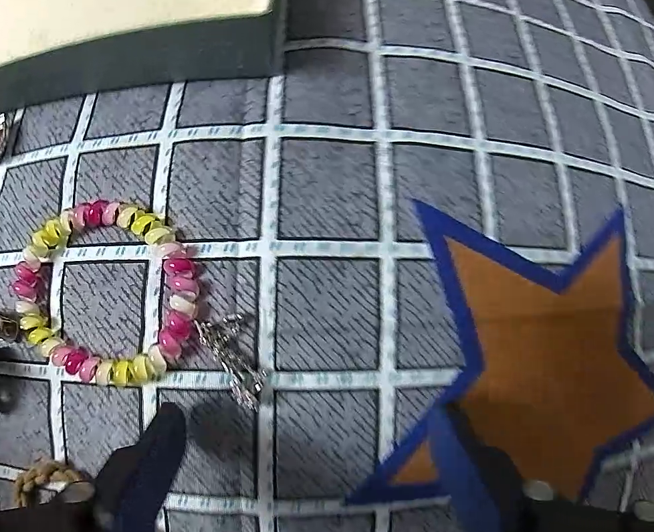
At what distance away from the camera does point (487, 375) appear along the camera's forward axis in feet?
0.441

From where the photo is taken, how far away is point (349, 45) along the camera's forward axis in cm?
15.5

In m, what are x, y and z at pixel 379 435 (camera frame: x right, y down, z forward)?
(0.018, 0.056, 0.128)

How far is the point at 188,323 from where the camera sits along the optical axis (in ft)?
0.417

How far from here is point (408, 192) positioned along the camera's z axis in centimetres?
14.4

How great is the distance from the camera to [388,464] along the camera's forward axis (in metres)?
0.126

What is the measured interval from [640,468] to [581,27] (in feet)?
0.775

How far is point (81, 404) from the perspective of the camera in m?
0.121

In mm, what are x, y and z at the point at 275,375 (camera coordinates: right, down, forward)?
(-16, 35, 129)

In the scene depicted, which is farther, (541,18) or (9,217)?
(541,18)

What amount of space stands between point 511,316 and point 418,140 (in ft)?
0.241

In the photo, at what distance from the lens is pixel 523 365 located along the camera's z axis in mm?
136

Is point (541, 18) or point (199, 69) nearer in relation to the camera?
point (199, 69)

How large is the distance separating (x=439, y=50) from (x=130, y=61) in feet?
0.414

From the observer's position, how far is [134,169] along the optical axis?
0.138 metres

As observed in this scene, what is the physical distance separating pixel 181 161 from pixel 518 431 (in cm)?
15.8

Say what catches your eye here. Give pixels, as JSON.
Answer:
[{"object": "rough braided ring", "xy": [51, 480]}]
